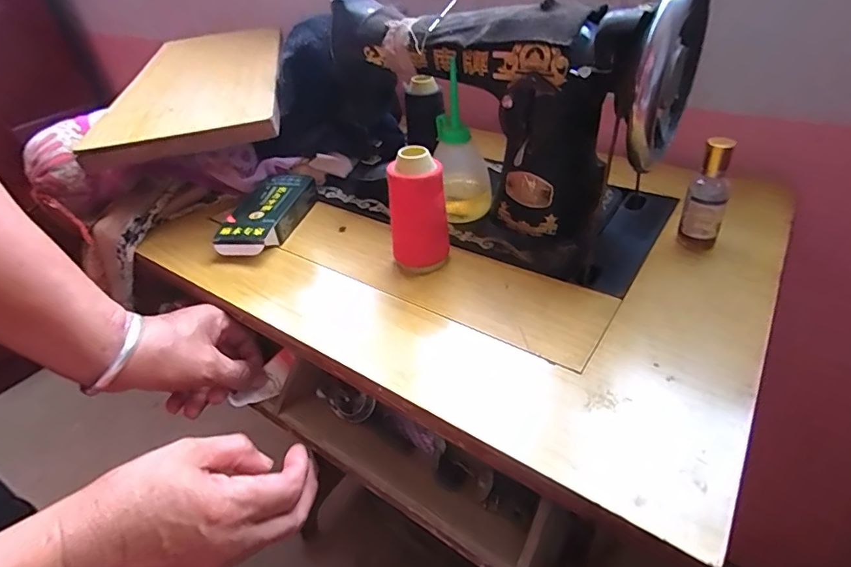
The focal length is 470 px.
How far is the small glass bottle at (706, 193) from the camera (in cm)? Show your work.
Edges: (723, 137), (693, 249)
True span: about 9.8 cm
Span in pixels = sqrt((723 - 693)^2 + (249 - 137)^2) = 116 px
Depth = focal length * true span / span in pixels = 470 * 9.8 / 116 = 39.7 cm
